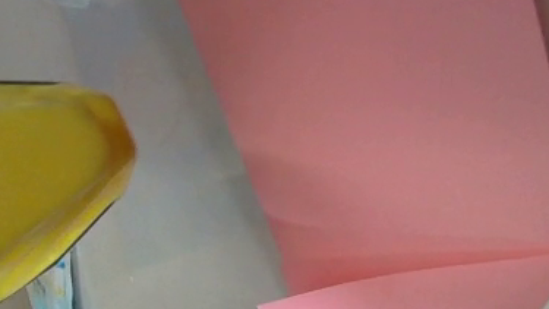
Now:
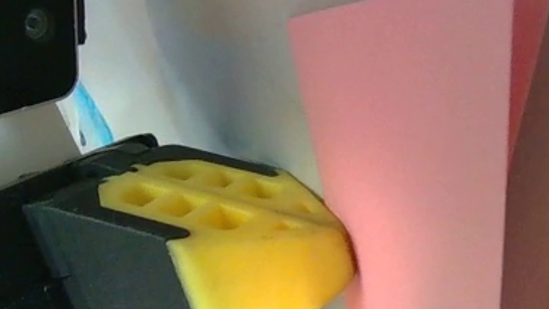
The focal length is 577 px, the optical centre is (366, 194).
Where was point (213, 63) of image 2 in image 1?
[209, 105]
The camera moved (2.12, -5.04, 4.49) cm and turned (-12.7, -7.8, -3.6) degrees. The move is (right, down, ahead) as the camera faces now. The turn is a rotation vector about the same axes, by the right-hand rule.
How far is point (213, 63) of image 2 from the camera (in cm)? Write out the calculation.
Match in image 1: (209, 105)
Lens distortion: small
Corrected for the turn = (209, 105) rotated by (12.7, 7.8, 3.6) degrees = (294, -36)
Shift in y = -36 − 63 = -99 px
Pixels from centre = -36 − 194 = -230 px
Depth = (focal length × move down − pixels from centre × move ahead) ÷ shift = (577 × (-5.04) − (-230) × 4.49) ÷ (-99) = (-2908.08 − (-1032.7)) ÷ (-99) = -1875.38 ÷ (-99) = 18.9 cm
